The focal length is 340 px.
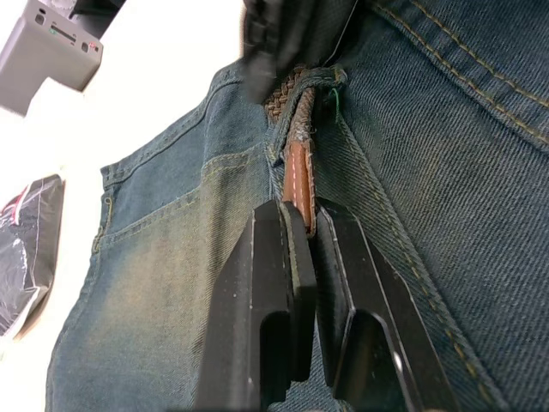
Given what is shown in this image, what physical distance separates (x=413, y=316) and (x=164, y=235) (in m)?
0.20

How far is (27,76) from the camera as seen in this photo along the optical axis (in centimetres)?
54.2

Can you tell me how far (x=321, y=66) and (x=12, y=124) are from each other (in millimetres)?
623

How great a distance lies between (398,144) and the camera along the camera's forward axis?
0.11 metres

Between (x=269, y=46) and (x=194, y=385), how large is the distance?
0.486 feet

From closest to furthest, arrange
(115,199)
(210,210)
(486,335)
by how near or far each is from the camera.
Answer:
(486,335) < (210,210) < (115,199)

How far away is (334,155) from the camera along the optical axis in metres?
0.12

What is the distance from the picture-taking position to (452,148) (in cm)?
10.0

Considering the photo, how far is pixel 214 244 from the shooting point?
18.3 cm

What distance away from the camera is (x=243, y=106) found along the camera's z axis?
208mm

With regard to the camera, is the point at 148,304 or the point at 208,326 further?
the point at 148,304

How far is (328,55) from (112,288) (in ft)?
0.75

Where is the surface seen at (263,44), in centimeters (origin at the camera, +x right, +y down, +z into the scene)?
(-0.3, -5.7, 11.9)

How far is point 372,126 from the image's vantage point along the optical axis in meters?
0.12

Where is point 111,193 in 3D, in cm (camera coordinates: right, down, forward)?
(-15.4, -1.1, 32.7)

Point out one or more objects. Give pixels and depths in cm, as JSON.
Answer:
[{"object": "brown braid", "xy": [303, 110], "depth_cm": 11.9}]

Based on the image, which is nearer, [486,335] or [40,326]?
[486,335]

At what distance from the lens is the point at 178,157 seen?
0.844 ft
